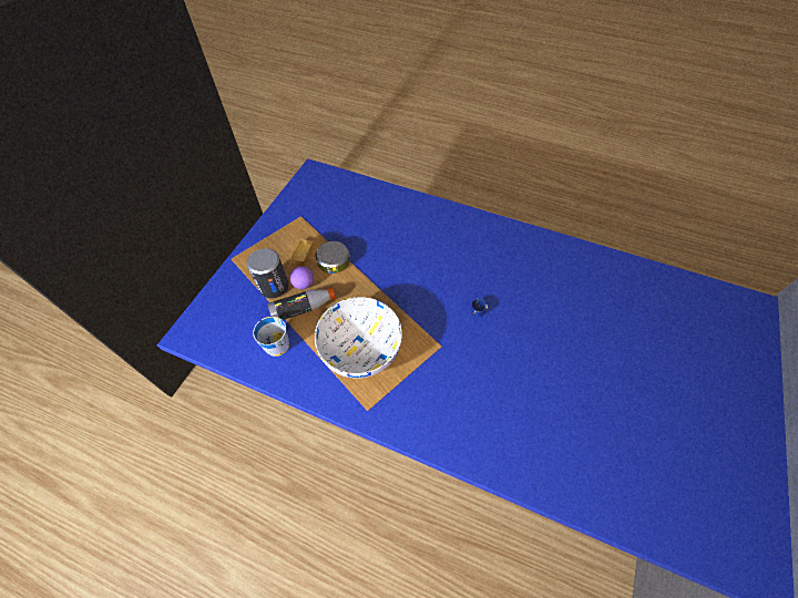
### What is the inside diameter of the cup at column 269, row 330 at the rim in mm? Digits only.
67

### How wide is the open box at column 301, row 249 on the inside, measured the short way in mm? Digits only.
32

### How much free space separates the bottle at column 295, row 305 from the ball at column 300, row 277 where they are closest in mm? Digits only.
17

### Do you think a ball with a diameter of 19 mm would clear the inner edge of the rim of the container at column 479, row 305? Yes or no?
Yes

